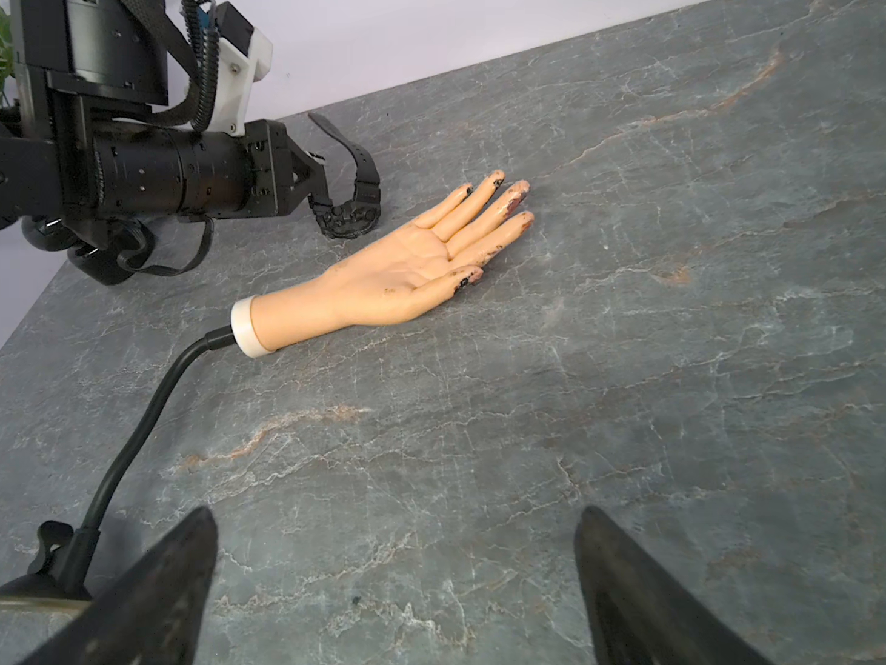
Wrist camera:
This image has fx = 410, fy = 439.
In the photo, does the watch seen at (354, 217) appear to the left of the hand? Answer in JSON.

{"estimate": true}

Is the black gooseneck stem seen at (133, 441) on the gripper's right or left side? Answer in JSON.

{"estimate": "left"}

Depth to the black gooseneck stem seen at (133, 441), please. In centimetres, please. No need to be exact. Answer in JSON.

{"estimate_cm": 32}

